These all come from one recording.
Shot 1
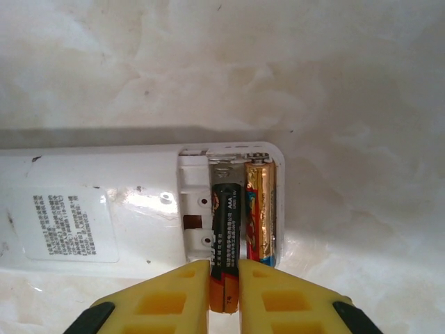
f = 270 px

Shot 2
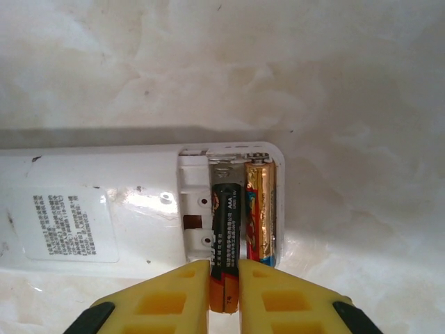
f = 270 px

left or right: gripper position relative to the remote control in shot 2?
right

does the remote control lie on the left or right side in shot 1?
left

